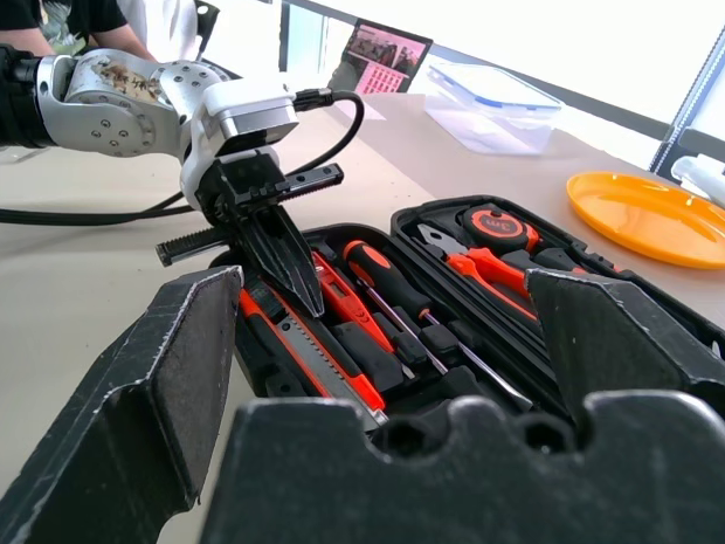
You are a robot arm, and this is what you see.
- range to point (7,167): 41 cm
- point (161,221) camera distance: 38 cm
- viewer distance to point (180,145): 29 cm
